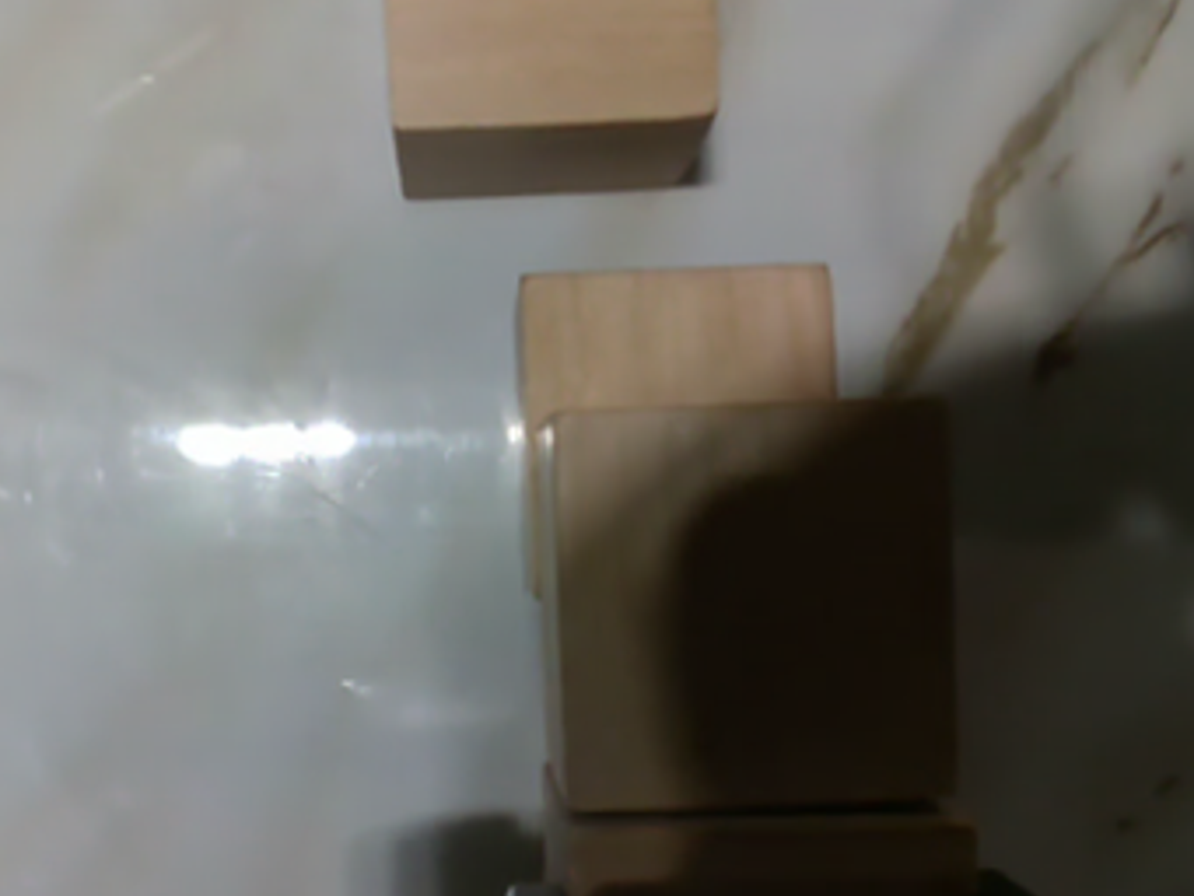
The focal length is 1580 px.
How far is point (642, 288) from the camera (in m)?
0.24
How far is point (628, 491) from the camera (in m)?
0.20
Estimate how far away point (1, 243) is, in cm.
28.7
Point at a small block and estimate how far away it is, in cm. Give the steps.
Location: (639, 337)
Opposite edges: (518, 356), (833, 341)
Size in the image = sqrt((833 - 518)**2 + (356 - 341)**2) = 315 px
True size ~ 4.8 cm
Depth = focal length * true size / size in the image = 1580 * 4.8 / 315 = 24.1 cm
